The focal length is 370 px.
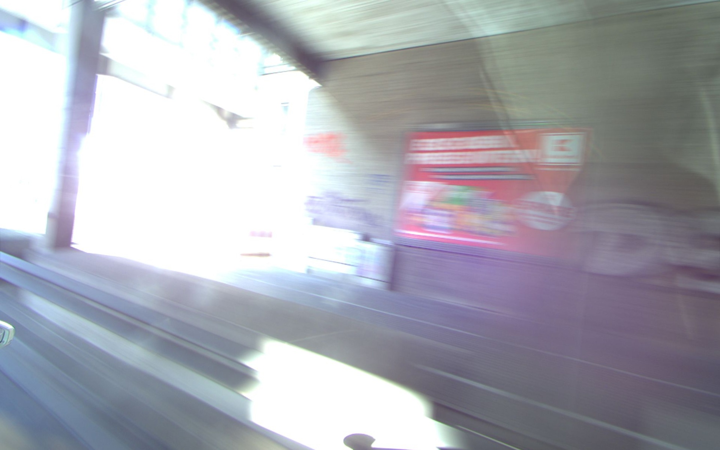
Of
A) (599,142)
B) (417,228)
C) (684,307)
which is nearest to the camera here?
(599,142)

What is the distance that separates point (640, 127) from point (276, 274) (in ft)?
27.8

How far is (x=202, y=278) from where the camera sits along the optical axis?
747cm

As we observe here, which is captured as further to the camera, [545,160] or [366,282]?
[366,282]

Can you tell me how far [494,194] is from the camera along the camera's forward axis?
803 centimetres

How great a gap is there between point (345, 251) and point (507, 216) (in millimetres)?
3943

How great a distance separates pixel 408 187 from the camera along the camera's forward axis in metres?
9.07

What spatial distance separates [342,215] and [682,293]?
729cm

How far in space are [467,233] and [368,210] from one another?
2661 mm

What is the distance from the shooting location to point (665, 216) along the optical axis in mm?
6615

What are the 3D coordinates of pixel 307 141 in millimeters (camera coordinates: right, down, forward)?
(-1610, -2651, 10950)

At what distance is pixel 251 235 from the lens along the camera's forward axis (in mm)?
11053

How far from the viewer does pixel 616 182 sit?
1.81 metres

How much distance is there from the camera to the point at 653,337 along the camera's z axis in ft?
21.4

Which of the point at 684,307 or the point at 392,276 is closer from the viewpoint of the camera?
the point at 684,307

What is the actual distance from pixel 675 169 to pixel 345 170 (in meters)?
7.03

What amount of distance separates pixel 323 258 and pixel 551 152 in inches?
322

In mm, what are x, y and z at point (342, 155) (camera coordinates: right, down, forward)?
(-520, -2120, 10272)

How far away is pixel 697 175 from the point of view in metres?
6.40

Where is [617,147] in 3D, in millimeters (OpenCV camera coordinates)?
(1245, -408, 1798)

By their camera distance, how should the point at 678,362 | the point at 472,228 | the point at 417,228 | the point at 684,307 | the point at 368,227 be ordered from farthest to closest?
1. the point at 368,227
2. the point at 417,228
3. the point at 472,228
4. the point at 684,307
5. the point at 678,362

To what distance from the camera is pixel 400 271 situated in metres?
9.07

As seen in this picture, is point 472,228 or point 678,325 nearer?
point 678,325
